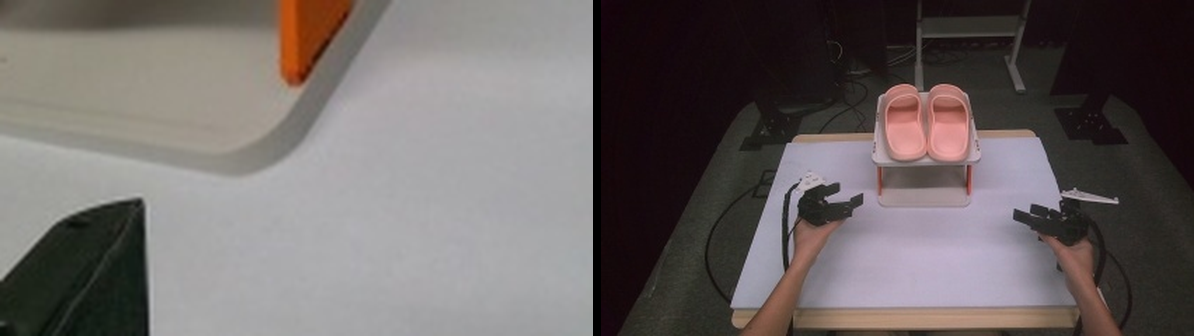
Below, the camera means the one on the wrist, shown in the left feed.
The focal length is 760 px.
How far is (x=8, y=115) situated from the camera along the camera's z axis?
0.32m

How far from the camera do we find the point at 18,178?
30.2 cm

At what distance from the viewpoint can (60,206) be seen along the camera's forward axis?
0.914 feet

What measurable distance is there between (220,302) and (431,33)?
0.377 feet

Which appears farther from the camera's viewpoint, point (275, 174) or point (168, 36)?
point (168, 36)

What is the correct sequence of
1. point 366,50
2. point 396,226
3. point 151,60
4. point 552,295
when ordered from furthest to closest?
point 151,60, point 366,50, point 396,226, point 552,295

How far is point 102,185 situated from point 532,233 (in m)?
0.16

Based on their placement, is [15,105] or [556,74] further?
[15,105]

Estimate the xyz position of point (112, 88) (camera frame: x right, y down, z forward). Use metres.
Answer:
(-0.072, -0.031, 0.297)

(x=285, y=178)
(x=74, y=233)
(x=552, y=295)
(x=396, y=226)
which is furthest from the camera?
(x=285, y=178)

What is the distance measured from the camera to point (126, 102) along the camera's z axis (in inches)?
11.27

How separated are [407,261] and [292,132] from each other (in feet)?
0.22

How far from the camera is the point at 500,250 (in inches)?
7.35

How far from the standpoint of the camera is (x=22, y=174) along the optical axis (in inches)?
11.96

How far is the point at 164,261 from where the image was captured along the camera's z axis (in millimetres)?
235

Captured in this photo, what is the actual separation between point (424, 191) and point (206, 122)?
0.08 m

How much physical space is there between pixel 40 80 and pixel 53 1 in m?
0.07

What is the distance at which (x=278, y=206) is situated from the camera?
0.755 feet

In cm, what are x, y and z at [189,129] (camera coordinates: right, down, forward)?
(-3.6, -1.3, 25.7)

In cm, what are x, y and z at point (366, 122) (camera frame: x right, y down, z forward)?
(2.2, -1.4, 23.9)

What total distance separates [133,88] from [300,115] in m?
0.08

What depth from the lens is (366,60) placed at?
260 millimetres

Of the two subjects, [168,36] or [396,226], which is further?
[168,36]
